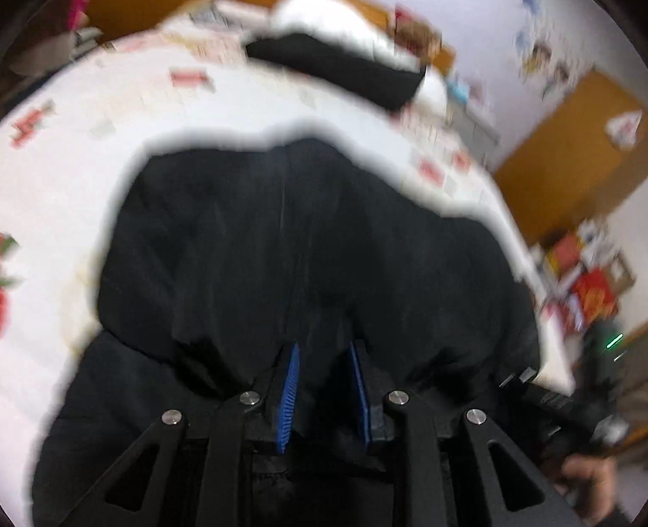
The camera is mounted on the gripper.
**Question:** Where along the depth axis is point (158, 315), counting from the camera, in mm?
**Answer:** 100 mm.

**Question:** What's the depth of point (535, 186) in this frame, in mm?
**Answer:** 1447 mm.

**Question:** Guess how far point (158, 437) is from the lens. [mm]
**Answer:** 47 mm.

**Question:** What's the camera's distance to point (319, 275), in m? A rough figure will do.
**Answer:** 0.13 m.

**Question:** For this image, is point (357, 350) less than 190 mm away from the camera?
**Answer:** Yes.

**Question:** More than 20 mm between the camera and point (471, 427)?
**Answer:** Yes.

